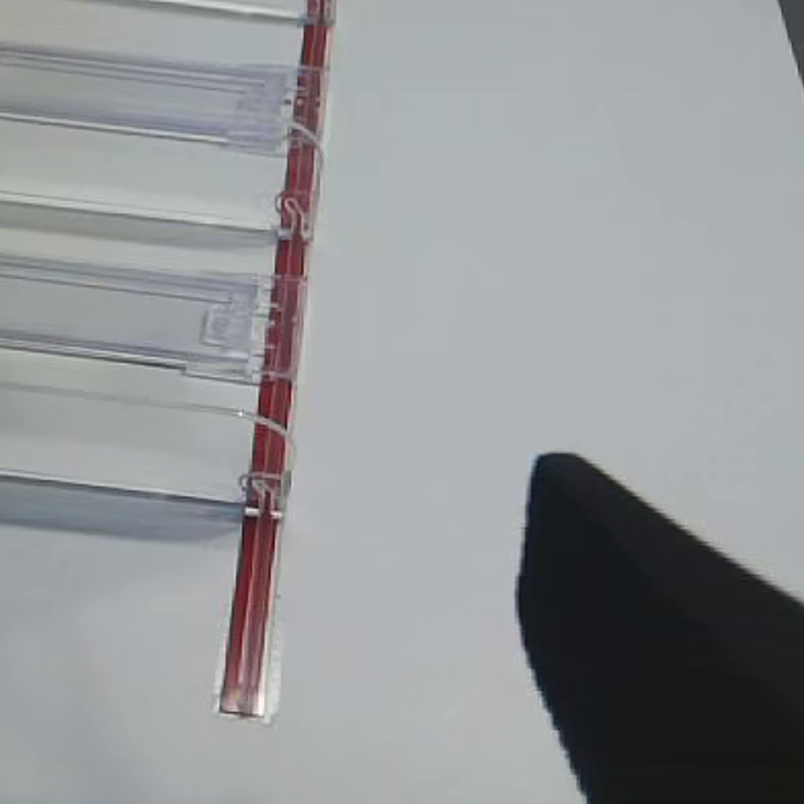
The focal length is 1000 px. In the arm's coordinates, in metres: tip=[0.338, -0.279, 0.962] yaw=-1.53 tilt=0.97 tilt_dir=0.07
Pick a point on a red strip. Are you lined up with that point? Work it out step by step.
Red strip: pixel (279, 448)
Going straight down, the gripper lands at: (268, 746)
Offset right in the image: about 0.003 m
Offset up in the image: about 0.085 m
Image right, in the arm's axes = (cos(yaw), sin(yaw)) = (cos(-1.53), sin(-1.53)) = (0.041, -0.999)
Image up, in the arm's axes = (-sin(yaw), cos(yaw)) = (0.999, 0.041)
Move = offset right * image right + offset up * image up = 0.003 * (0.041, -0.999) + 0.085 * (0.999, 0.041) = (0.085, 0.000) m
Target = tip + move = (0.338, -0.279) + (0.085, 0.000) = (0.423, -0.279) m
Length of the move = sqrt(0.085^2 + 0.000^2) = 0.085 m
Lined up (within 0.02 m)? 0.085 >= 0.02, so no
